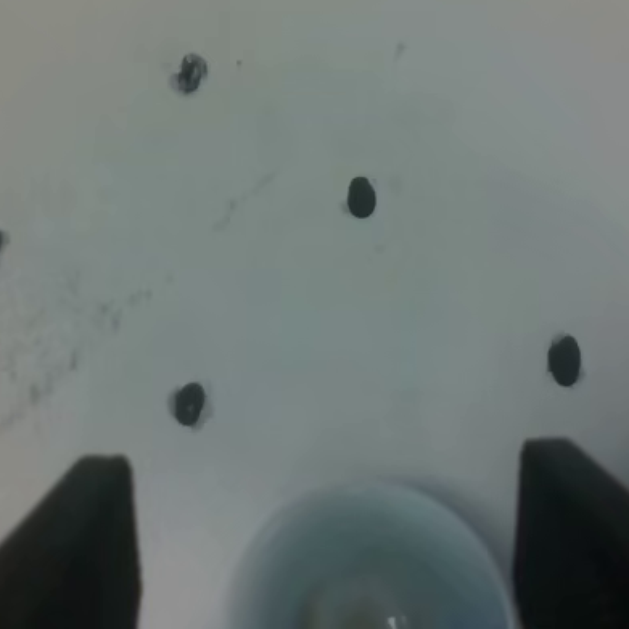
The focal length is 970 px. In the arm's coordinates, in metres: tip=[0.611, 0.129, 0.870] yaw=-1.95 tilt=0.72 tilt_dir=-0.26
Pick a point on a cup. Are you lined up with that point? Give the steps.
Cup: pixel (370, 565)
Spot straight below the gripper: (348, 531)
Offset right in the image ≈ 0.004 m
Offset up in the image ≈ -0.007 m
Image right, in the arm's axes = (cos(yaw), sin(yaw)) = (cos(-1.95), sin(-1.95)) = (-0.370, -0.929)
Image up, in the arm's axes = (-sin(yaw), cos(yaw)) = (0.929, -0.370)
Move = offset right · image right + offset up · image up = 0.004 · (-0.370, -0.929) + (-0.007) · (0.929, -0.370) = (-0.008, -0.001) m
Target = tip + move = (0.611, 0.129) + (-0.008, -0.001) = (0.603, 0.128) m
Length of the move = √((-0.008)² + (-0.001)²) = 0.008 m
Lined up (within 0.02 m)? 0.008 < 0.02, so yes
